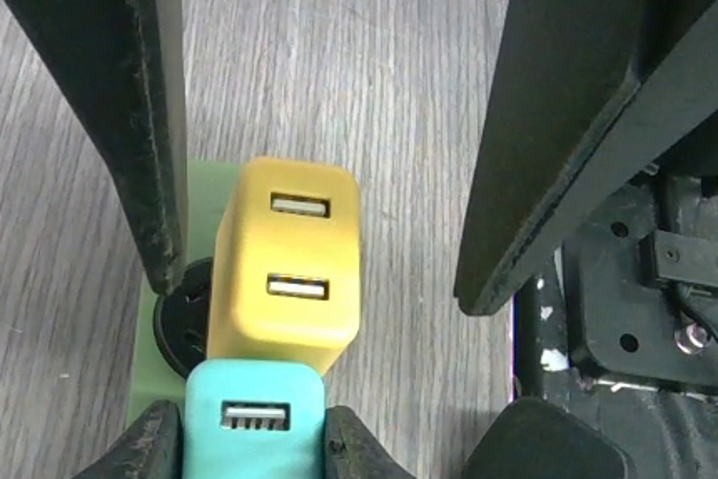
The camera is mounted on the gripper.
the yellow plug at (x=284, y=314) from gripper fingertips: 1 in
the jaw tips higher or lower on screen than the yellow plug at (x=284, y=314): lower
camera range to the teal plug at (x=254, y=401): 5 in
